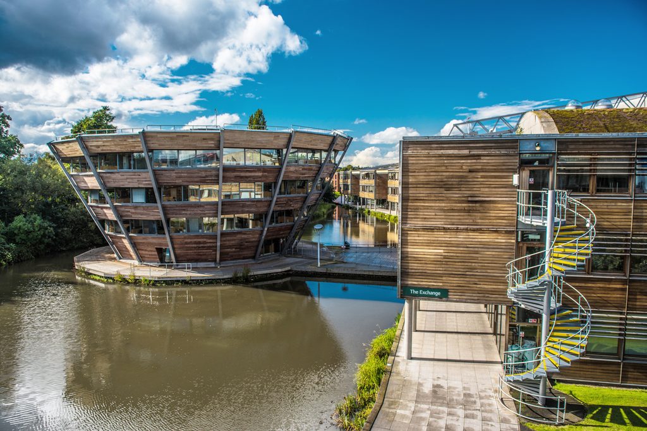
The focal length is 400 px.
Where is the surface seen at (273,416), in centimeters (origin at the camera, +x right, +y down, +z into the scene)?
(-158, 634, 1266)

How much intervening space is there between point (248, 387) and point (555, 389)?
1015cm

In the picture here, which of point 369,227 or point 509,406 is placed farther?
point 369,227

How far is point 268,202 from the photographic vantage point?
96.6 feet

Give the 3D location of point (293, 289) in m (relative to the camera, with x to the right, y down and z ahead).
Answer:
(-2.03, 5.05, 27.25)

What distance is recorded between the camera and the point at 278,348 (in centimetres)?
1792

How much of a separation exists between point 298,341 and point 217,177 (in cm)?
1339

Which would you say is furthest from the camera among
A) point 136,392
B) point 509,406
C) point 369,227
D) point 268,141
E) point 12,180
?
point 369,227

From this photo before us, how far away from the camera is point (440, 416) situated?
10969mm

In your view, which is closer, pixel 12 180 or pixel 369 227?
pixel 12 180

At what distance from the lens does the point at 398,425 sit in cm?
1058

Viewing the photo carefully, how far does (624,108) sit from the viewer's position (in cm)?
1523

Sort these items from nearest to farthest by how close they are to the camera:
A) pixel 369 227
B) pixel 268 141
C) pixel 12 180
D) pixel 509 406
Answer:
1. pixel 509 406
2. pixel 268 141
3. pixel 12 180
4. pixel 369 227

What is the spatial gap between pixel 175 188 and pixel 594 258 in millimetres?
24109

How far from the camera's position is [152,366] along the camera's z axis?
16203 millimetres

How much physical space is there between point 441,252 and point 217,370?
385 inches

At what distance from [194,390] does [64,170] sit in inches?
960

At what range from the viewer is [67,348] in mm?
17750

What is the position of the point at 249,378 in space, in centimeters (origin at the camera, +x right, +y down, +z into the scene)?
(-279, 614, 1514)

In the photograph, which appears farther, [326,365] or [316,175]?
[316,175]

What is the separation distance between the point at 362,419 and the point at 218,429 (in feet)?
14.2

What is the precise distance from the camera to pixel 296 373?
15547 mm

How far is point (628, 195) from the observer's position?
41.1 ft
